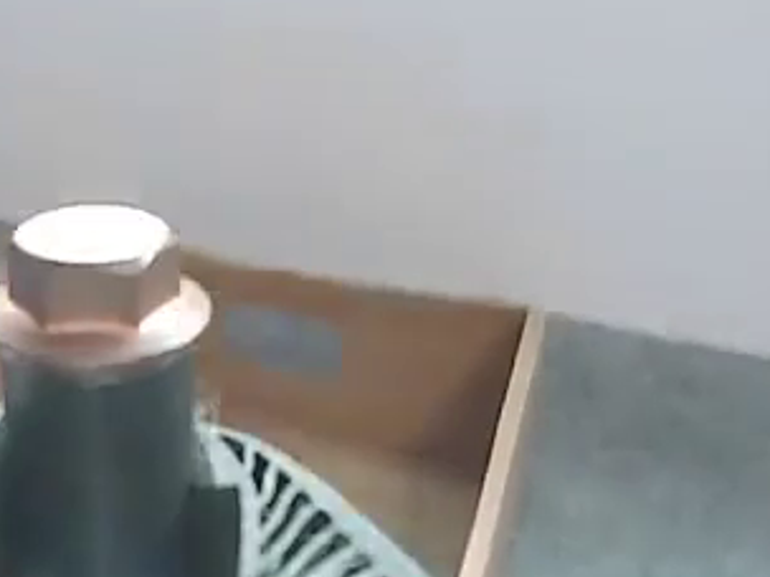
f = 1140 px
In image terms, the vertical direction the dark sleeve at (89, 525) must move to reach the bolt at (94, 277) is up.
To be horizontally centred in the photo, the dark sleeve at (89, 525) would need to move right.
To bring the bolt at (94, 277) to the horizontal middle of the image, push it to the right.
